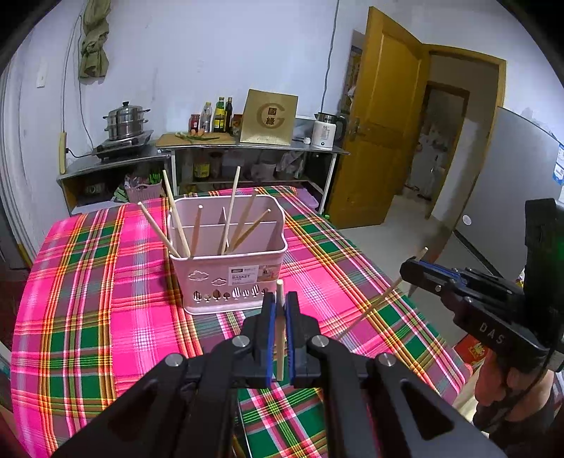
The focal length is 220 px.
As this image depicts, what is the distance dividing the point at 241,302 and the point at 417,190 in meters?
3.996

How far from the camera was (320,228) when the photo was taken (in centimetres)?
52.2

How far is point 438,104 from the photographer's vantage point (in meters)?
2.254

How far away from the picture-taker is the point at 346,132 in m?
1.299

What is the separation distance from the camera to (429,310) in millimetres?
1081

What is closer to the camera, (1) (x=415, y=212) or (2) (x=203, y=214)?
(2) (x=203, y=214)

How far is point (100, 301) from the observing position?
25.8 centimetres

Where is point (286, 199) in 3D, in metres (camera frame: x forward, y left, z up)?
(0.632, -0.024, 0.127)

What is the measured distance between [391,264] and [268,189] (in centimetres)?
136.4

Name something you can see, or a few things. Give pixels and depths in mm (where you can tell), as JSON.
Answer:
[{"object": "plaid table", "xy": [88, 299]}, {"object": "pink basket", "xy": [227, 254], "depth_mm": 249}]

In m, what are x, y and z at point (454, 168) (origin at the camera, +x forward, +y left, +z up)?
(2.015, -2.289, 0.957)

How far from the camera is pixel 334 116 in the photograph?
45.27 inches

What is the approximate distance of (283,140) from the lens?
115.6 cm

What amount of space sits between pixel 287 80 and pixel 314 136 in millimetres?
558

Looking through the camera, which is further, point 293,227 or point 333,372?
point 293,227

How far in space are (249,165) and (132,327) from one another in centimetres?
144.0

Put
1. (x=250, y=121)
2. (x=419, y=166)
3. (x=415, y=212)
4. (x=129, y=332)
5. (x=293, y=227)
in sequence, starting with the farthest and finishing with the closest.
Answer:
(x=419, y=166) > (x=415, y=212) > (x=250, y=121) > (x=293, y=227) > (x=129, y=332)

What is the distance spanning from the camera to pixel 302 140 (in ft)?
4.471
